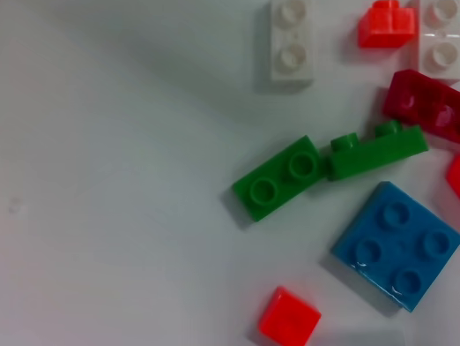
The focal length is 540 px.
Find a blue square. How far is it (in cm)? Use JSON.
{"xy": [397, 245], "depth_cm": 17.8}
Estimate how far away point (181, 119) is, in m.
0.191
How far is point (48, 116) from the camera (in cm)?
19.1
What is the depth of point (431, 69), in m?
0.183
